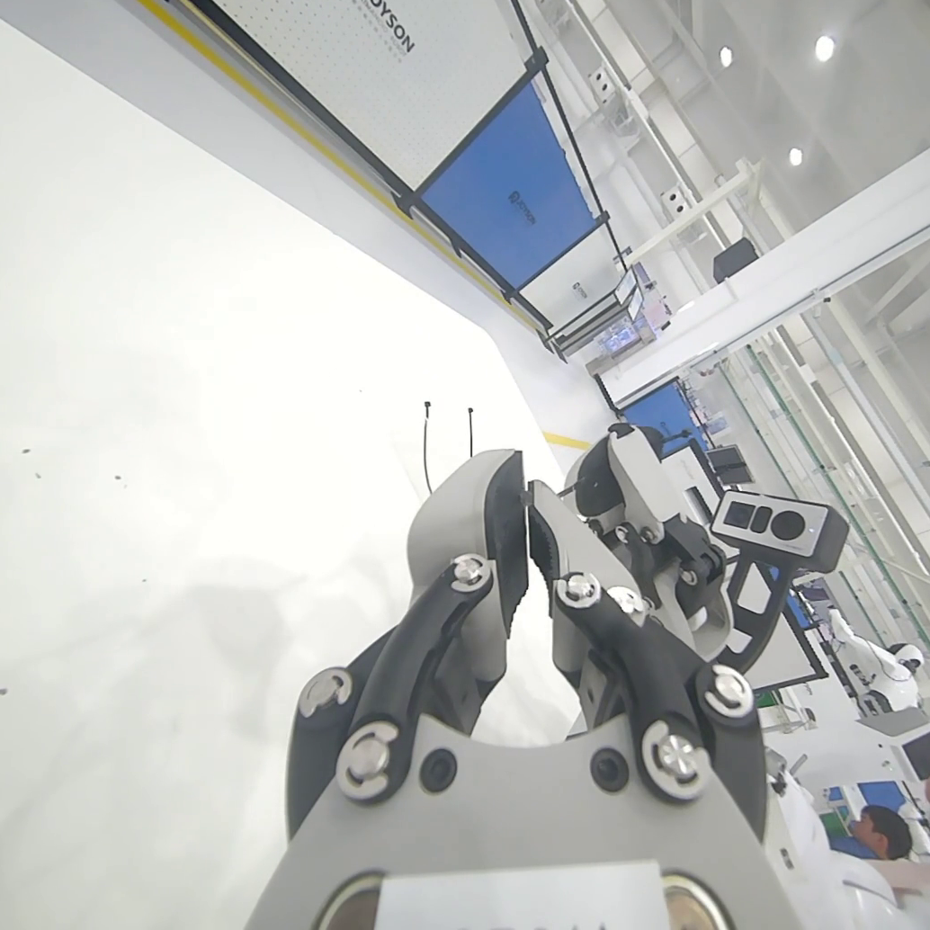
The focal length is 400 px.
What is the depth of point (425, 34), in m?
1.336
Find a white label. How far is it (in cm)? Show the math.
Pixel: (592, 895)
Edge pixels: (380, 895), (662, 895)
Span in the image = 662 - 380 = 282 px
Physical span ~ 3.3 cm
Distance = focal length * physical span / span in the image = 400 * 3.3 / 282 = 4.7 cm
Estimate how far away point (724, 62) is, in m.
3.409
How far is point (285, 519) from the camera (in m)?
0.238
